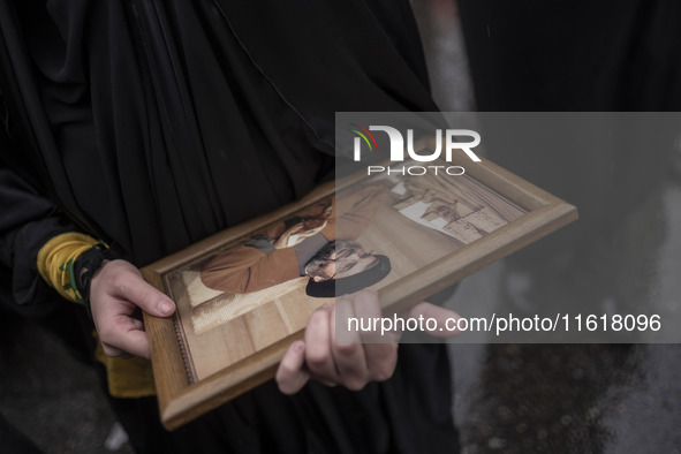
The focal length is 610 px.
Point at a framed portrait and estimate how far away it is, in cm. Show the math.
Pixel: (325, 264)
Opposite edges: (152, 347), (529, 184)
Span in the image = sqrt((529 - 152)^2 + (347 - 184)^2) = 411 px
True span: about 34.9 cm
Depth = focal length * true span / span in the image = 610 * 34.9 / 411 = 51.8 cm
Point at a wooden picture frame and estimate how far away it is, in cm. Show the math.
Pixel: (391, 292)
Opposite edges: (152, 364), (550, 195)
Span in the image = sqrt((550 - 152)^2 + (364 - 195)^2) = 432 px
True span: about 34.1 cm
Depth = focal length * true span / span in the image = 610 * 34.1 / 432 = 48.2 cm
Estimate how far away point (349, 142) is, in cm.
61.5
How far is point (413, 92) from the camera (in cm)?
63.5
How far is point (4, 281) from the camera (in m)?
0.690
